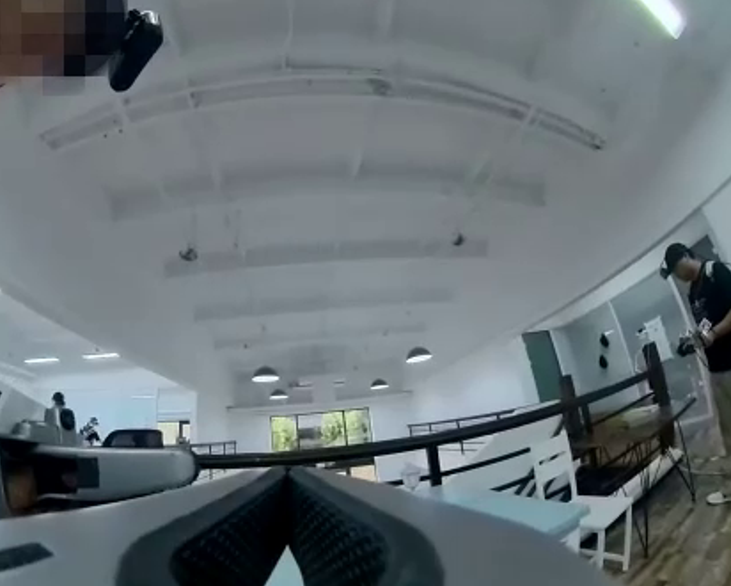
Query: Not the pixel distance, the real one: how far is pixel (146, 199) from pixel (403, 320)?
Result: 18.8 ft
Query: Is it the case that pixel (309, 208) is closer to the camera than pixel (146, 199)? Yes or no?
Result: no
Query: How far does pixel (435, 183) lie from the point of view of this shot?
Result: 11.0 ft
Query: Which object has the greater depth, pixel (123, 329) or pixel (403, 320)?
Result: pixel (403, 320)
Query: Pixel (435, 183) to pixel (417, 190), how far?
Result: 0.9 ft
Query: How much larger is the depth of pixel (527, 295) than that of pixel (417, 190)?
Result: 4.1 ft
